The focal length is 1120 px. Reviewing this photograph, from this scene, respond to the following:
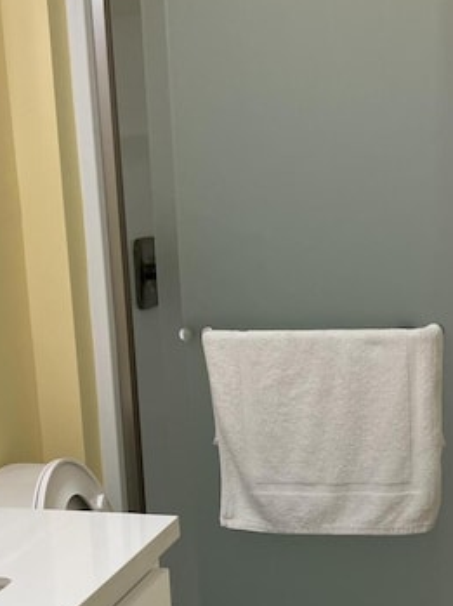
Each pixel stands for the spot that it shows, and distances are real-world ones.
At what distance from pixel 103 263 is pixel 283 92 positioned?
462 mm

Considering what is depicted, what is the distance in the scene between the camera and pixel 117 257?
7.19 feet

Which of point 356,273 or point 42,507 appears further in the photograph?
point 356,273

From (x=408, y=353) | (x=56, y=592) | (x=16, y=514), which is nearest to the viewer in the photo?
(x=56, y=592)

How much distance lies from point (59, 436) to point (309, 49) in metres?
0.85

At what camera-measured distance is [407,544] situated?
2136 mm

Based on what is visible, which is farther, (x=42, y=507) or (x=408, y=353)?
(x=408, y=353)

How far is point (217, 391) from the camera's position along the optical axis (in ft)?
7.05

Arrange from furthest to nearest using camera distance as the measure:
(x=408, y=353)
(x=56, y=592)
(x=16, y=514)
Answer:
(x=408, y=353), (x=16, y=514), (x=56, y=592)

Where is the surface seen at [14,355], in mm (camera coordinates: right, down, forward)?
(-392, 97, 2061)

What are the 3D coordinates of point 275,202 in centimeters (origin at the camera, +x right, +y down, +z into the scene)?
(9, -18, 213)

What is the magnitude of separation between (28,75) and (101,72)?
0.16 metres

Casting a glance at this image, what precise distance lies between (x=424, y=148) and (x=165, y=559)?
97cm

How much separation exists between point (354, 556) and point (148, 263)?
0.71 m

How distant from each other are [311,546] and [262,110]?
84 cm

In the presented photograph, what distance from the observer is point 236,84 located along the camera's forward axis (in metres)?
2.14

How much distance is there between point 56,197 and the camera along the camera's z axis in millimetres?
2097

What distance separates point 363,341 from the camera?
6.72ft

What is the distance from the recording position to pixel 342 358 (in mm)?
2062

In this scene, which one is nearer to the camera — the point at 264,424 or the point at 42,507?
the point at 42,507

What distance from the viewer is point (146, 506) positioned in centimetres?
228

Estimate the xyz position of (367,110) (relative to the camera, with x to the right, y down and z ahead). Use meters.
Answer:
(0.25, -0.34, 2.07)

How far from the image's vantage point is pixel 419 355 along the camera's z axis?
203 centimetres
